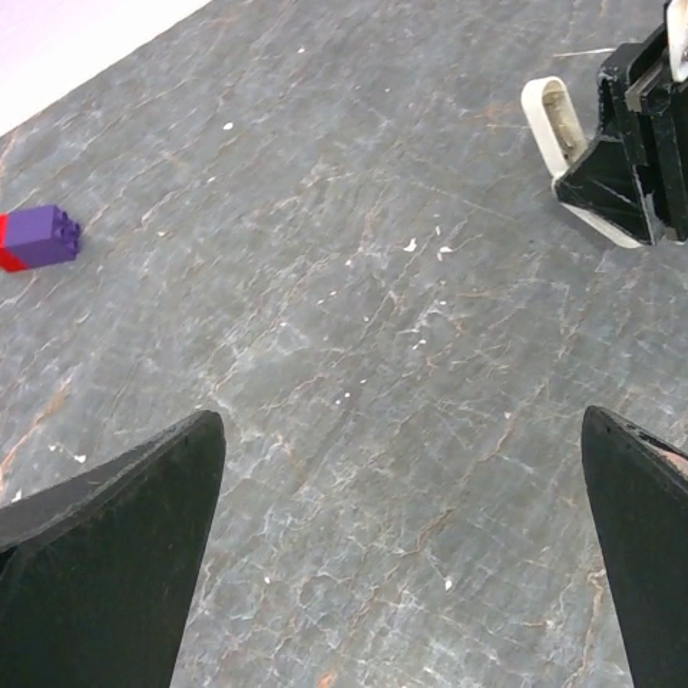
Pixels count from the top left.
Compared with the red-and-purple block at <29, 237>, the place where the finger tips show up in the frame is lower.
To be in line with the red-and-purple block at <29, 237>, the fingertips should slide 27.6 cm left.
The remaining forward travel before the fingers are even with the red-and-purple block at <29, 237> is 27.2 cm.
